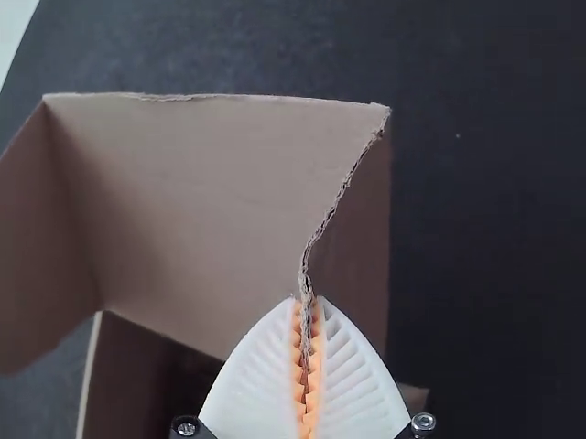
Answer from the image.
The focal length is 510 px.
[request] Now find how far the surface at column 538, row 291 is from the surface at column 176, row 353. Report lengths in centimetres. Answer in JSON.
[reply] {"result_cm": 24}
[request] How much is the distance from the surface at column 533, row 340 to the surface at column 446, row 224? Report lengths in centimetres. Answer in JSON.
[reply] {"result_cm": 9}
[request] How far does the surface at column 532, row 139 lie from the point of view of this shot? Report lengths in centimetres. Answer in JSON.
[reply] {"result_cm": 28}
[request] How far does the surface at column 446, row 224 lie from the point of view of this shot? Report lengths in centimetres. Answer in JSON.
[reply] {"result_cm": 29}
[request] How far off is the surface at column 22, row 31 from the surface at column 58, row 56? Report lengths in centimetres. Answer in JSON.
[reply] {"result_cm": 18}
